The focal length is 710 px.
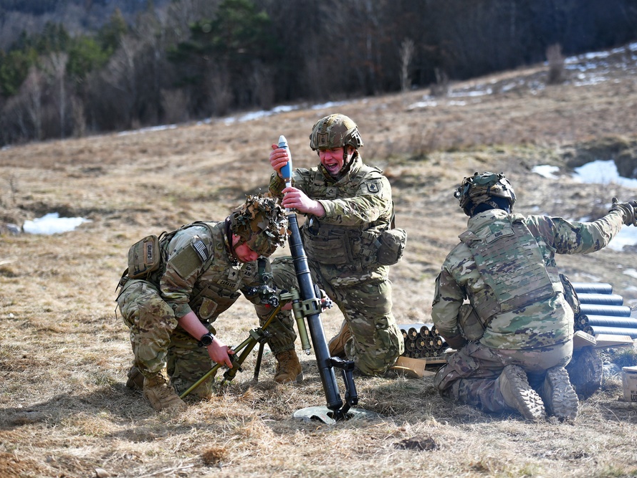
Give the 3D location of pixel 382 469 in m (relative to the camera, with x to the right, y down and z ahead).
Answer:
(0.38, 1.36, 4.14)

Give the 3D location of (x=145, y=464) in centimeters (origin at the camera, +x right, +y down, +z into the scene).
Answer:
(-104, 135, 427)

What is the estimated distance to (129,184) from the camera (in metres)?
16.1

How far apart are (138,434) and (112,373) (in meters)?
1.61

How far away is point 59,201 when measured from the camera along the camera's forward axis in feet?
45.4

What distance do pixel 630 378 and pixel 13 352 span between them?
212 inches

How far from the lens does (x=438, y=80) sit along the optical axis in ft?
97.6

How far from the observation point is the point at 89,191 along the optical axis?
15.1 metres

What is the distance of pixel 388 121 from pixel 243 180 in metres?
7.51

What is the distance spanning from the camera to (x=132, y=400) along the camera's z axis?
5580 mm

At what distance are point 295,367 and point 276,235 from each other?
4.87 ft

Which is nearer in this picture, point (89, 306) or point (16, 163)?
point (89, 306)

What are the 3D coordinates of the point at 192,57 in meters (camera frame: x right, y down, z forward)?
(-8.22, -11.82, 46.16)

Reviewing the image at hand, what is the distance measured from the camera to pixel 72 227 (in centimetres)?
1274

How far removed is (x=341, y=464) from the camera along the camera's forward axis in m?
4.22

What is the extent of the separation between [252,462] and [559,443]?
198cm

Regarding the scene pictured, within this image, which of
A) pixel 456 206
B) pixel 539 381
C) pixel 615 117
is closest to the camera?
pixel 539 381

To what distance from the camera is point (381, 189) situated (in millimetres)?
6321

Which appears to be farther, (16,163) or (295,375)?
(16,163)

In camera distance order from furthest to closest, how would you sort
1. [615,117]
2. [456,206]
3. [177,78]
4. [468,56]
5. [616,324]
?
[177,78] → [468,56] → [615,117] → [456,206] → [616,324]

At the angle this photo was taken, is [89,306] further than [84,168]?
No

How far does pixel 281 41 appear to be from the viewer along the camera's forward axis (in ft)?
160

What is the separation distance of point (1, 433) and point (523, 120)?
1744cm
